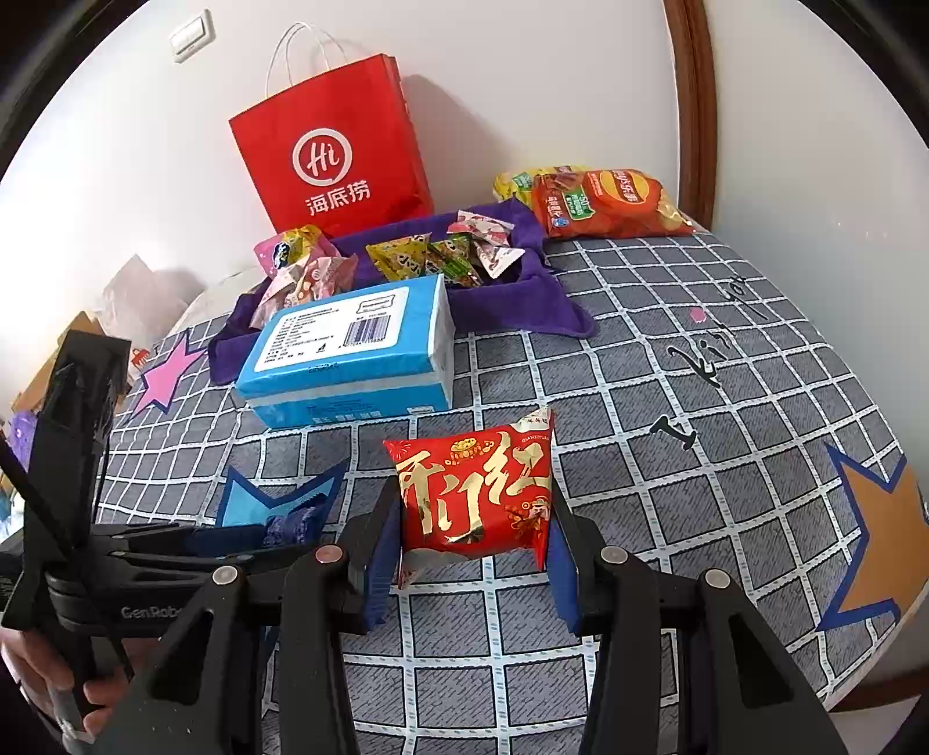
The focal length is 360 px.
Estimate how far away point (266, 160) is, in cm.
34.5
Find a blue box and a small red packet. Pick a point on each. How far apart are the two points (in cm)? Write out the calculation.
Blue box: pixel (369, 352), depth ≈ 20.7 cm
Small red packet: pixel (475, 493), depth ≈ 10.1 cm
Difference in the image plane ≈ 8.2 cm
Depth difference = 20.7 - 10.1 = 10.6 cm
Distance = √(difference in the image plane² + depth difference²) = √(8.2² + 10.6²) = 13.4 cm
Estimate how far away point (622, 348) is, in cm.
24.5
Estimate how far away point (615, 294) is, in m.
0.293
